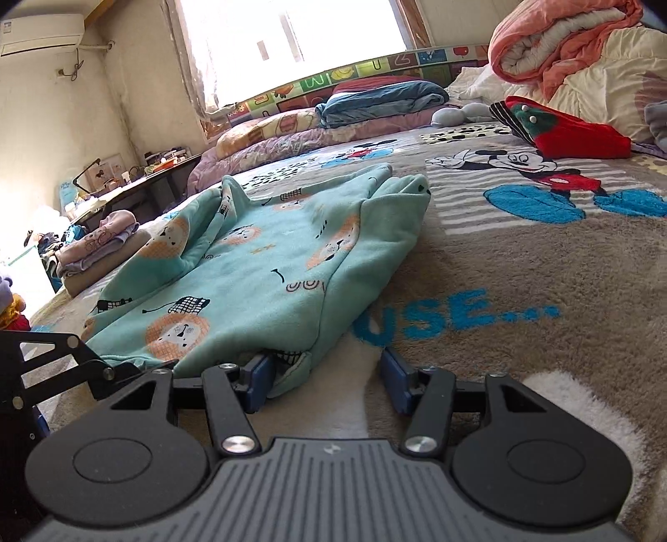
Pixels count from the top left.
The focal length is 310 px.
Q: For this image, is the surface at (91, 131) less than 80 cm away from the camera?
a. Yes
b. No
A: b
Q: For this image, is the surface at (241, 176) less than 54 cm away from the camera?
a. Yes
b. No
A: b
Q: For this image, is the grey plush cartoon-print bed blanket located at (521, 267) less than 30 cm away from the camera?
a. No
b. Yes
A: b
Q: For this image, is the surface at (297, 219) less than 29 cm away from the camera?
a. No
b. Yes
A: a
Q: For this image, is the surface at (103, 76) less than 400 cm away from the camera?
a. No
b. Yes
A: b
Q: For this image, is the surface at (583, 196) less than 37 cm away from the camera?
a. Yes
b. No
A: a
